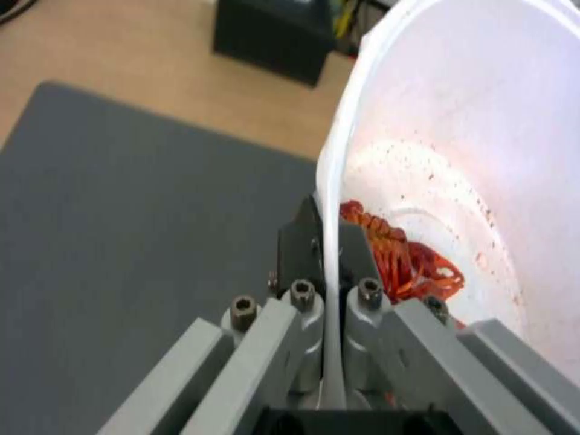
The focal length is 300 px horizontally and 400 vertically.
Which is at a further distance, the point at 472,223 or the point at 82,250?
the point at 82,250

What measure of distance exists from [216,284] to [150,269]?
3.06 inches

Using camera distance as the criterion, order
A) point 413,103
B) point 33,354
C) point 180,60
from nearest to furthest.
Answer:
point 413,103, point 33,354, point 180,60

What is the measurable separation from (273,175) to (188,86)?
182 millimetres

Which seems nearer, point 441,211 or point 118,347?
point 441,211

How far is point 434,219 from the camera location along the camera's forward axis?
0.223 m

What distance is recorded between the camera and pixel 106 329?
0.996 feet

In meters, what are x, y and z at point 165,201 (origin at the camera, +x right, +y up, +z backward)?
(-0.163, 0.019, -0.385)

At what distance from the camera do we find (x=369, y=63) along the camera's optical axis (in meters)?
0.130

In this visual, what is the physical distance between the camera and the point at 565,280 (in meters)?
0.199

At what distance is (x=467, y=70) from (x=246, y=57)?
1.365ft

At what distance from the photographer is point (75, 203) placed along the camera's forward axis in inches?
13.55

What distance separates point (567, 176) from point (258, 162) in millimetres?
362

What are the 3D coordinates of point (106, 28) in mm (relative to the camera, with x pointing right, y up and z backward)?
(-302, 239, -478)

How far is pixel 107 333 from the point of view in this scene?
0.303m

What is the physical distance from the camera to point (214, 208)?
15.94 inches

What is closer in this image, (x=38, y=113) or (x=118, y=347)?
(x=118, y=347)

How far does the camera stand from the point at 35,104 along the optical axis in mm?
378

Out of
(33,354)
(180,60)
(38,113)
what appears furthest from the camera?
(180,60)

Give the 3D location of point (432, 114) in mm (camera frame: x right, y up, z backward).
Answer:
(103, 58, -210)

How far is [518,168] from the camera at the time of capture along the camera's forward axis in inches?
8.25

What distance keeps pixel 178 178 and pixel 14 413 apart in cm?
24.3

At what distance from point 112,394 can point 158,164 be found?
8.73 inches
